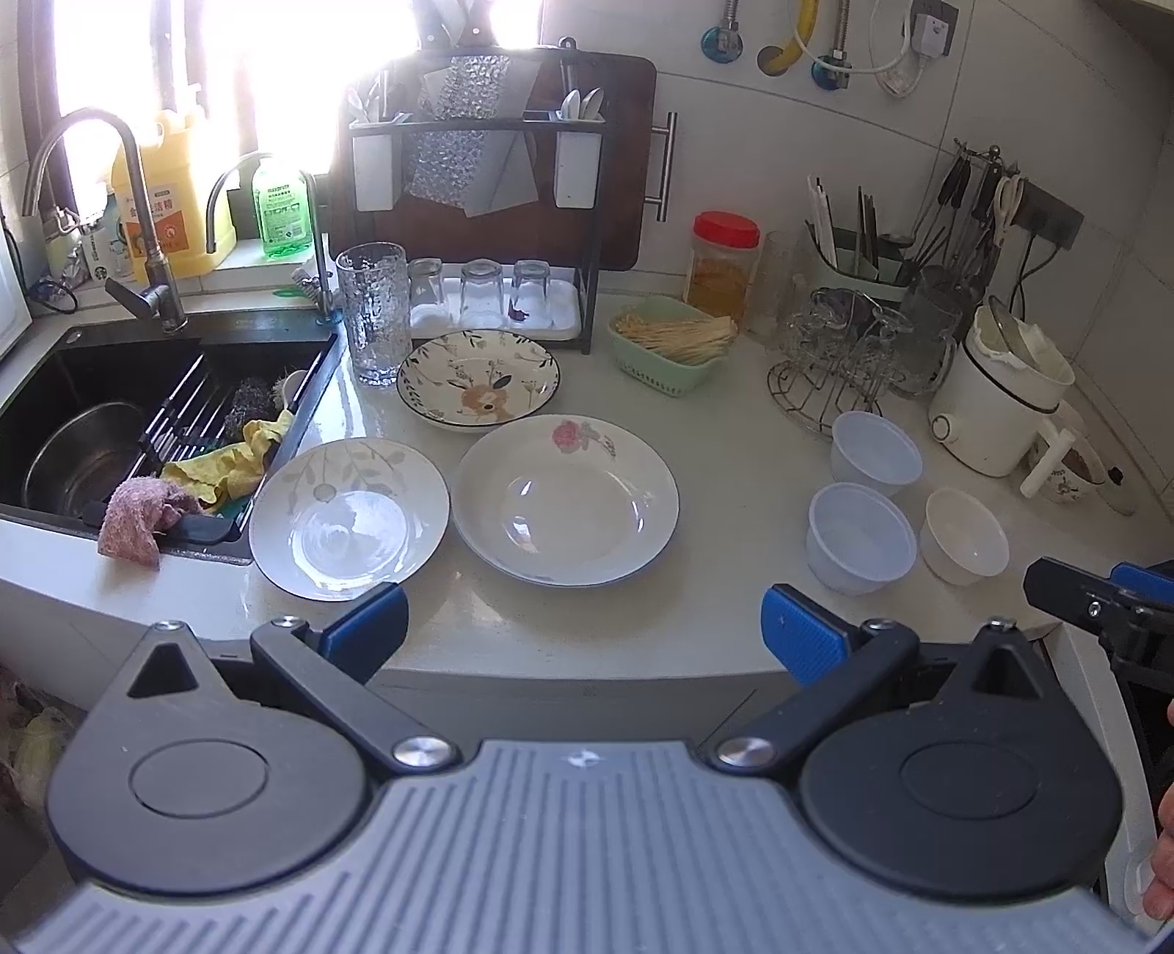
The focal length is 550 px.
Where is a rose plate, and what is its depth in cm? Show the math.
Pixel: (566, 500)
Edges: (452, 500), (679, 500)
Apparent size = 679 - 452 = 227 px
Physical size ~ 20.0 cm
Distance from the camera = focal length * physical size / apparent size = 550 * 20.0 / 227 = 48.5 cm
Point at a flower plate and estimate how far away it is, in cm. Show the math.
Pixel: (478, 377)
Edges: (396, 386), (560, 370)
Apparent size = sqrt((560 - 396)**2 + (386 - 370)**2) = 165 px
Physical size ~ 18.5 cm
Distance from the camera = focal length * physical size / apparent size = 550 * 18.5 / 165 = 61.7 cm
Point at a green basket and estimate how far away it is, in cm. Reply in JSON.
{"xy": [671, 340], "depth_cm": 62.9}
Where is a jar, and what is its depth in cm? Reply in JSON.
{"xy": [723, 265], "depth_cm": 68.9}
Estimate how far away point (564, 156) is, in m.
0.524
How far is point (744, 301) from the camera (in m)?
0.737
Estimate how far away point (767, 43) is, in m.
0.540
